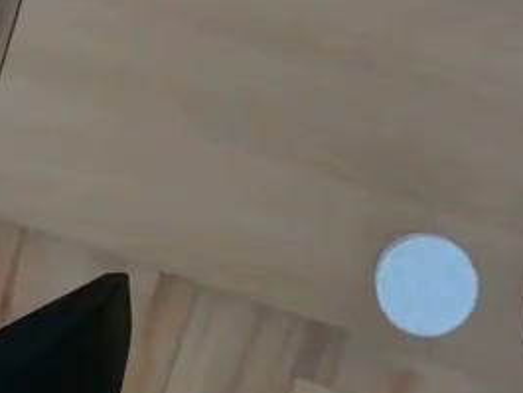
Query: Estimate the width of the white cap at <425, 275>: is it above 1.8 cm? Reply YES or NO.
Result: YES
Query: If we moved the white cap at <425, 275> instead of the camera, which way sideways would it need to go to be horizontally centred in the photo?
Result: Left
